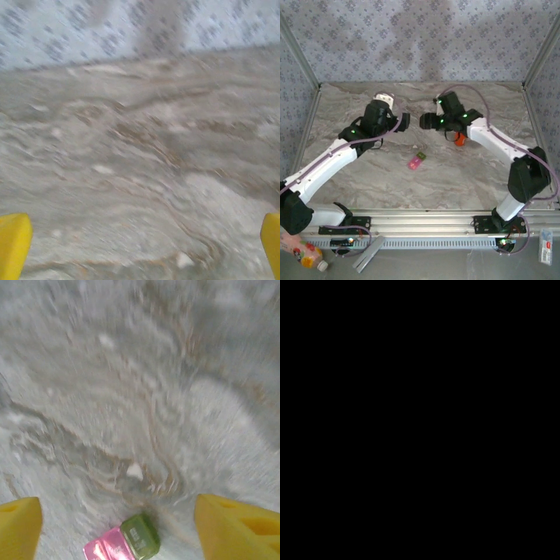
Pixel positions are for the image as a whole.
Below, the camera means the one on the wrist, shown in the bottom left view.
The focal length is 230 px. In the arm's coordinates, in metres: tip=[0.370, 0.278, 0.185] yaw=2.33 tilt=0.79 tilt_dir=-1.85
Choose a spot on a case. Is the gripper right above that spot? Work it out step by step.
Case: at (123, 544)
Spot straight below the gripper: (191, 482)
Offset right in the picture: about -0.071 m
Offset up in the picture: about -0.063 m
Picture right, in the arm's axes = (cos(yaw), sin(yaw)) = (cos(2.33), sin(2.33)) = (-0.688, 0.725)
Picture up, in the arm's axes = (-sin(yaw), cos(yaw)) = (-0.725, -0.688)
Move = offset right * picture right + offset up * picture up = -0.071 * (-0.688, 0.725) + (-0.063) * (-0.725, -0.688) = (0.095, -0.008) m
New position = tip + move = (0.370, 0.278) + (0.095, -0.008) = (0.465, 0.270) m
Length of the move = sqrt(0.095^2 + (-0.008)^2) = 0.095 m
Lined up (within 0.02 m)? 0.095 >= 0.02, so no
